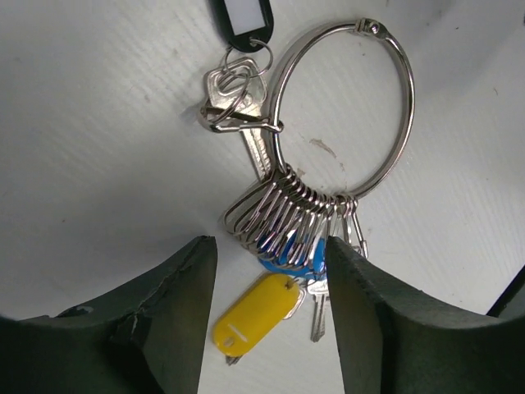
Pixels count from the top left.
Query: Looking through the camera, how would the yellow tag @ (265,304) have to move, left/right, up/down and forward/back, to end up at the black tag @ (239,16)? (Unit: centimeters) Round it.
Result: 1 left / 12 up / 4 back
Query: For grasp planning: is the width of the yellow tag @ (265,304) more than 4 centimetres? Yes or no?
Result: No
